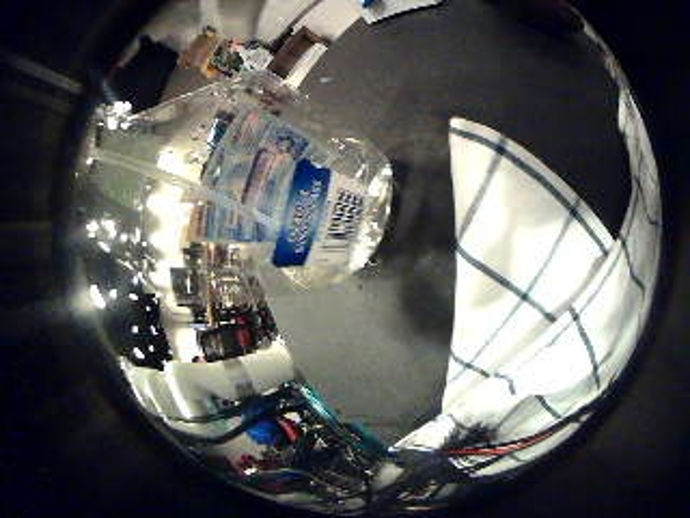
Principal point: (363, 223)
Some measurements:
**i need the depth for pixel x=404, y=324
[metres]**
0.108m

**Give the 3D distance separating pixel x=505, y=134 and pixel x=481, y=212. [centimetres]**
6.9cm

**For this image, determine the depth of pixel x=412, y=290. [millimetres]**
109mm

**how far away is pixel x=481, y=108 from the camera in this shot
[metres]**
0.093m

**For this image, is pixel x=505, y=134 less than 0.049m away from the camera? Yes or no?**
no

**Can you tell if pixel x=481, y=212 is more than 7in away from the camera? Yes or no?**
no

